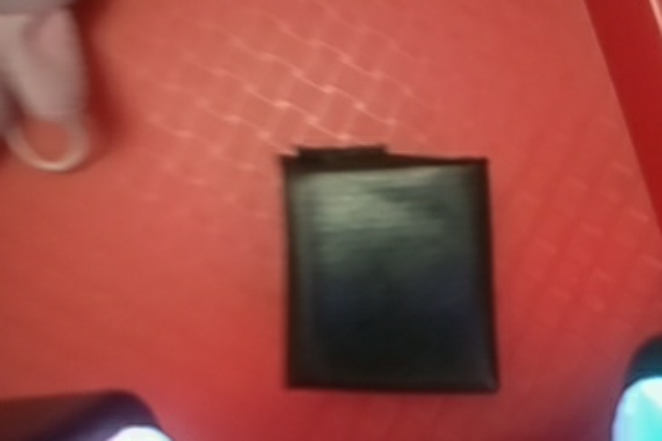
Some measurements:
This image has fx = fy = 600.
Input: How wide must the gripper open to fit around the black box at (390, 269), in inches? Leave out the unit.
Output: 1.6
